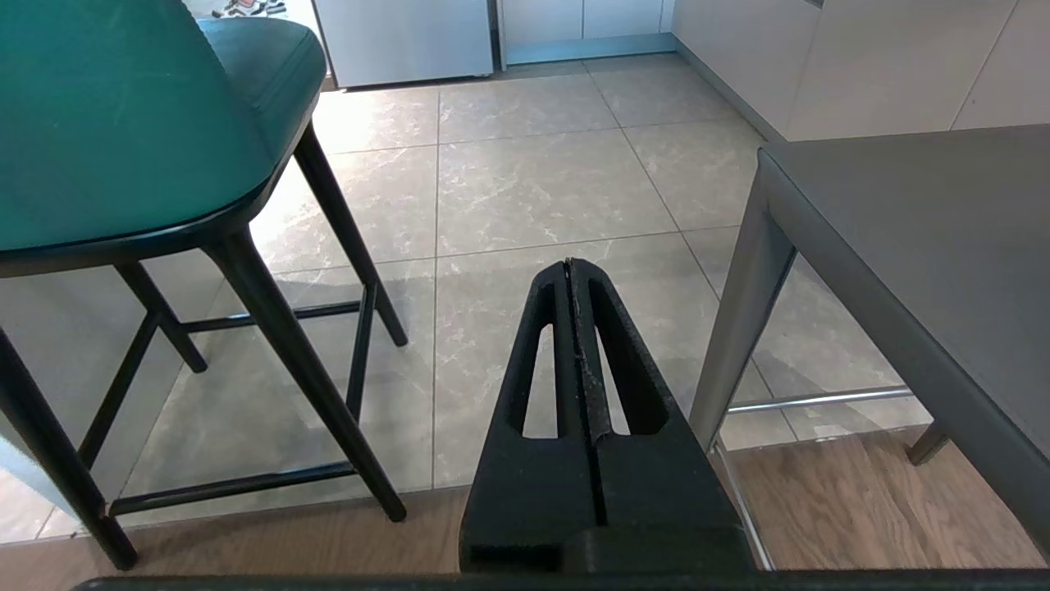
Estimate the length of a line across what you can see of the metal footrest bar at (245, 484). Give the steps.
Actual size ≈ 32.9 cm
Edges: (109, 508), (352, 466)
Size in the image = √((352 - 109)² + (508 - 466)²) = 247 px
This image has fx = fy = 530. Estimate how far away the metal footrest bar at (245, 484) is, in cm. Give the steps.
Depth = focal length · actual size / size in the image = 530 · 32.9 / 247 = 70.6 cm
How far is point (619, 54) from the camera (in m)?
2.19
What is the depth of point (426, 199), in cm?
147.2
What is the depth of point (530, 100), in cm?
192.8
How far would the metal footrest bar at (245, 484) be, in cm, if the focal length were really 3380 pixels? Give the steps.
Depth = focal length · actual size / size in the image = 3380 · 32.9 / 247 = 450.2 cm
